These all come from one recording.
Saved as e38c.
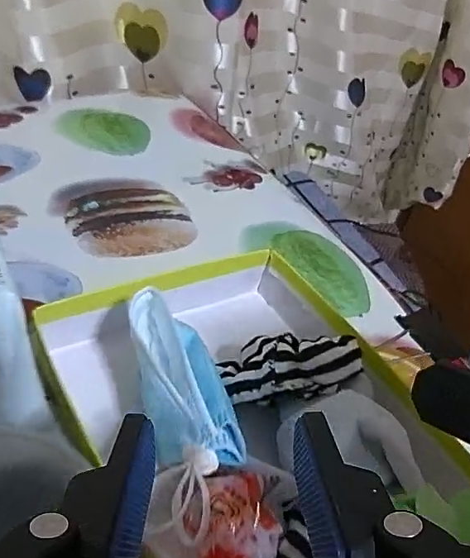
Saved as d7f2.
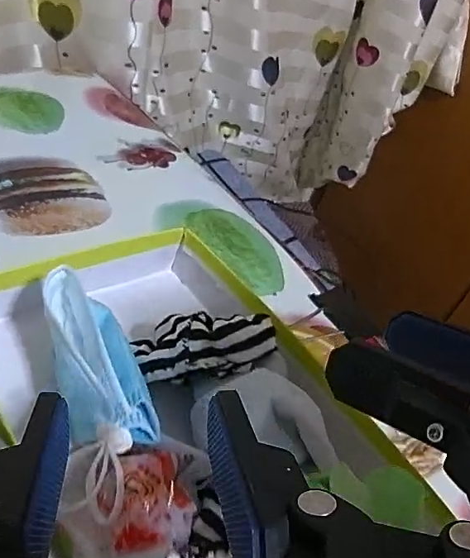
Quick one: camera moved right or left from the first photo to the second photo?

right

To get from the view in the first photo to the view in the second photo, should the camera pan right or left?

right

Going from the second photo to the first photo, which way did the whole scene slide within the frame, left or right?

right

